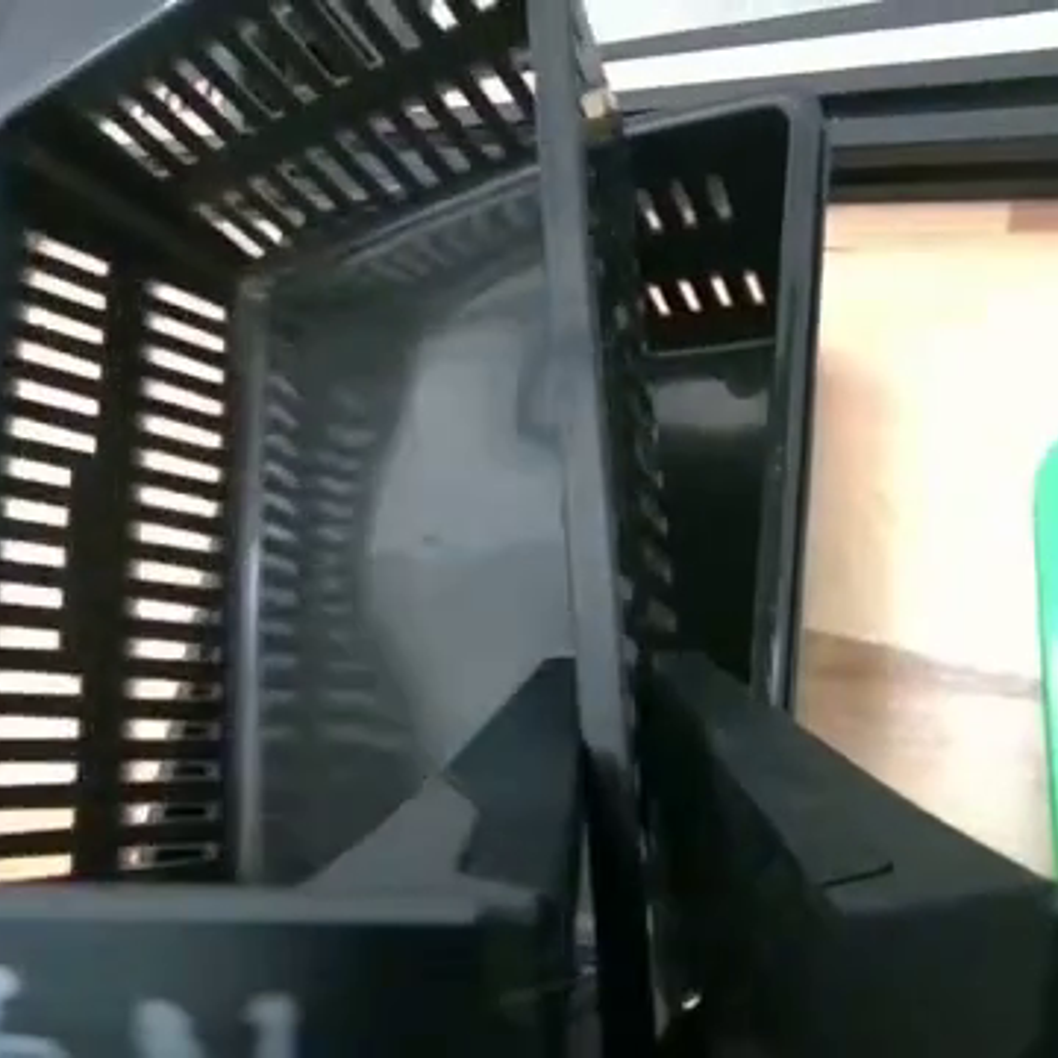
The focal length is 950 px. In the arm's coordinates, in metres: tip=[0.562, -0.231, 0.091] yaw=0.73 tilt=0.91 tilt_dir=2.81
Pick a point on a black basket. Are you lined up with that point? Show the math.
Black basket: at (283, 468)
Going straight down, the gripper lands at: (828, 783)
Gap right in the picture: about -0.083 m
Gap up in the picture: about 0.061 m
Picture right, in the arm's axes = (cos(yaw), sin(yaw)) = (cos(0.73), sin(0.73)) = (0.745, 0.667)
Picture up, in the arm's axes = (-sin(yaw), cos(yaw)) = (-0.667, 0.745)
Move = gap right * picture right + gap up * picture up = -0.083 * (0.745, 0.667) + 0.061 * (-0.667, 0.745) = (-0.103, -0.010) m
Goal = tip + move = (0.562, -0.231) + (-0.103, -0.010) = (0.459, -0.241) m
Distance to move = sqrt((-0.103)^2 + (-0.010)^2) = 0.103 m
Lined up (within 0.02 m)? 0.103 >= 0.02, so no
